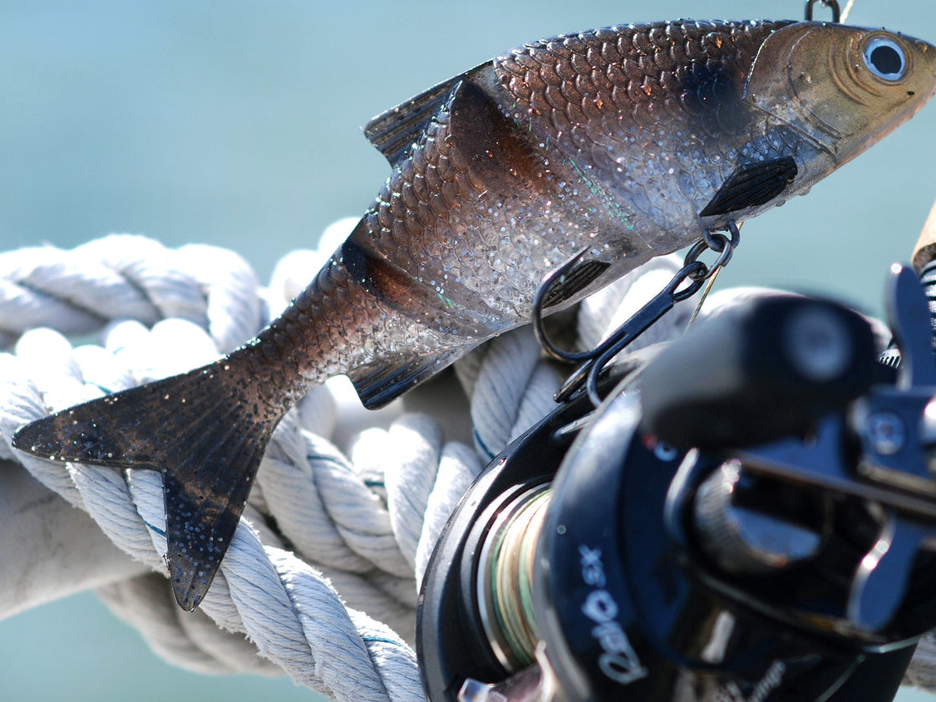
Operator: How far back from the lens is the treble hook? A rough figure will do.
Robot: 34 cm
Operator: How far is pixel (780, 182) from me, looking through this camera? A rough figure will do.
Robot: 34 cm
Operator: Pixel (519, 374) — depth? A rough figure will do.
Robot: 43 cm
